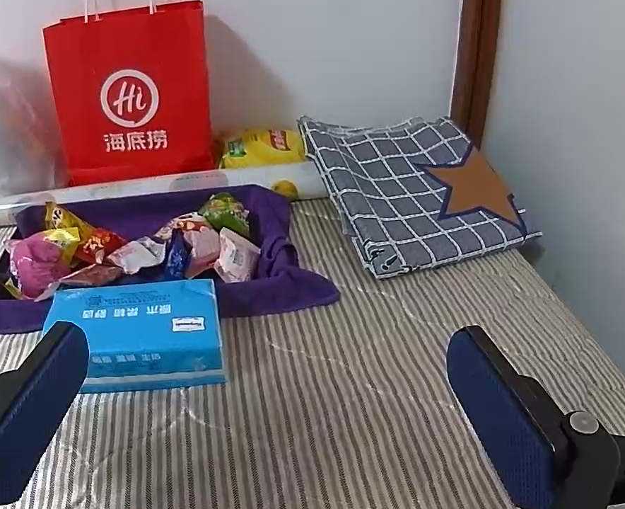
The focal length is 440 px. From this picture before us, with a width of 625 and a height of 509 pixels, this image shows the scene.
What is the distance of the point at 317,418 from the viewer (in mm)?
340

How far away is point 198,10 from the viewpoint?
47.3 centimetres

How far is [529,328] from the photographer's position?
0.426m

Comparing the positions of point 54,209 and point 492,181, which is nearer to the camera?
point 54,209

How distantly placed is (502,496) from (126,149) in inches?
24.20

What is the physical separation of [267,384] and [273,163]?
37.5 centimetres

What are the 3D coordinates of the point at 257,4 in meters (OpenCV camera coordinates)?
(-0.078, -0.382, 0.588)

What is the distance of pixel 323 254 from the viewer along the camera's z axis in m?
0.524

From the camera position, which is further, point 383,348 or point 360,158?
point 360,158

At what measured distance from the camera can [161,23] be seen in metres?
0.476

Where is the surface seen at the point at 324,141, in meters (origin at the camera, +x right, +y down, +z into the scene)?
(0.019, -0.157, 0.598)

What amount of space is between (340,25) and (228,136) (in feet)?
0.856

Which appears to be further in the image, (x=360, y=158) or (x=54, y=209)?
(x=360, y=158)

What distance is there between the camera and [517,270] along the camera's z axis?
0.509 m

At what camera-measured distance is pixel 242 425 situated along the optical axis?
32.9 cm

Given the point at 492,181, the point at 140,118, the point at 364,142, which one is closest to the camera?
the point at 140,118

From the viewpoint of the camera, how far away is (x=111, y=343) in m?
0.315

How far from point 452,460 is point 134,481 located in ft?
0.798

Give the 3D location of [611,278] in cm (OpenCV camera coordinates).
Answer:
(40.3, 4.4, 48.5)

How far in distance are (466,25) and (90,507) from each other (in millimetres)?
834

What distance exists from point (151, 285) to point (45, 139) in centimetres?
38.8

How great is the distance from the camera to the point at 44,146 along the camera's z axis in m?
0.564

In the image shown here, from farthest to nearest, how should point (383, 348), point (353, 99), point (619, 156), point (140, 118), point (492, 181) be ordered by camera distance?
point (353, 99), point (492, 181), point (140, 118), point (619, 156), point (383, 348)
